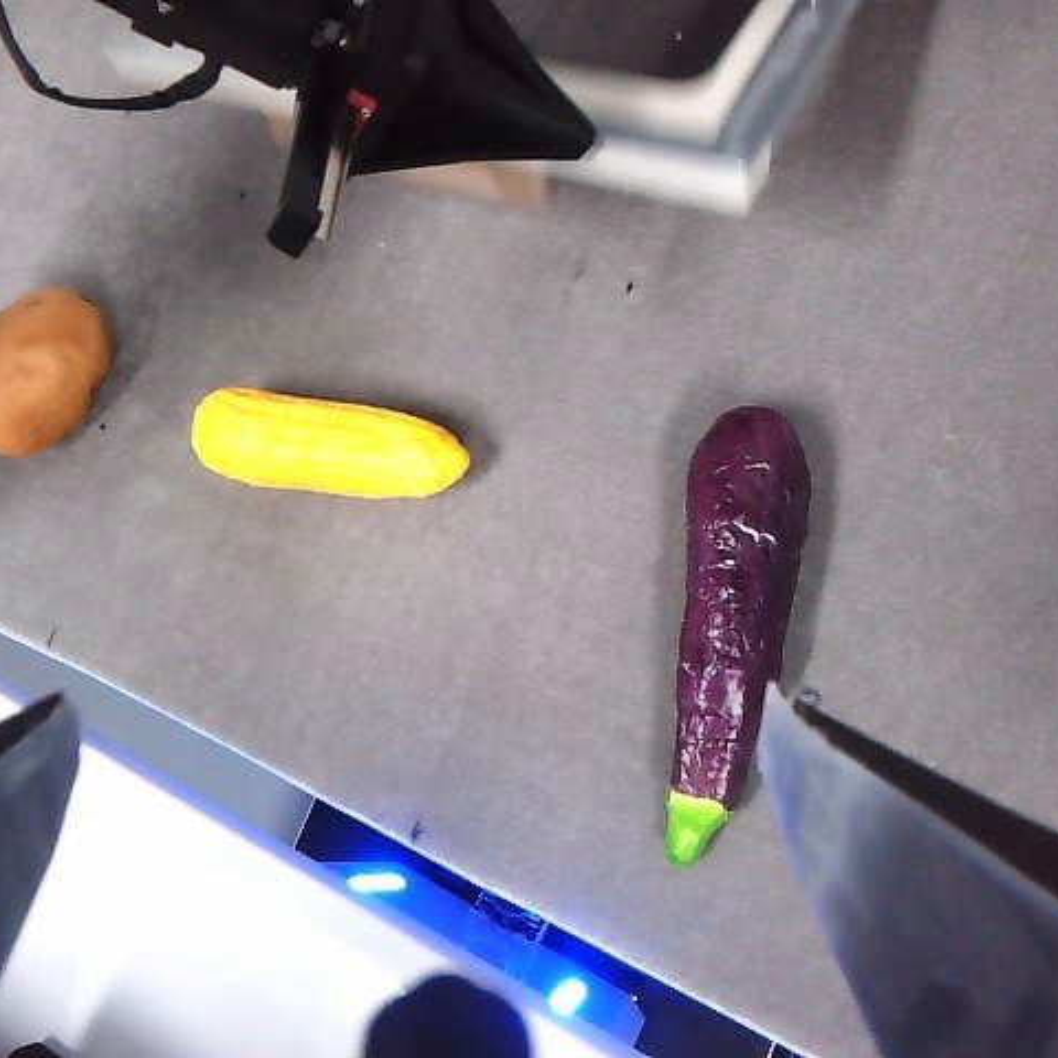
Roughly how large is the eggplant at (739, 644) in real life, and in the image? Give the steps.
Actual size ≈ 15.0 cm
Endpoints: (729, 817), (753, 406)
Size in pixels = sqrt((753 - 729)^2 + (817 - 406)^2) = 412 px
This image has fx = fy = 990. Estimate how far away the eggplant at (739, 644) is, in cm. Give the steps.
Distance = focal length * actual size / size in pixels = 990 * 15.0 / 412 = 36.0 cm
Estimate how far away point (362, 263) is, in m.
0.482
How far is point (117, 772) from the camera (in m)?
0.482
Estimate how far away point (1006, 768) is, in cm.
34.3
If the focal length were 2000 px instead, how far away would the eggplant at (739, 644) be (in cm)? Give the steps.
Distance = focal length * actual size / size in pixels = 2000 * 15.0 / 412 = 72.8 cm
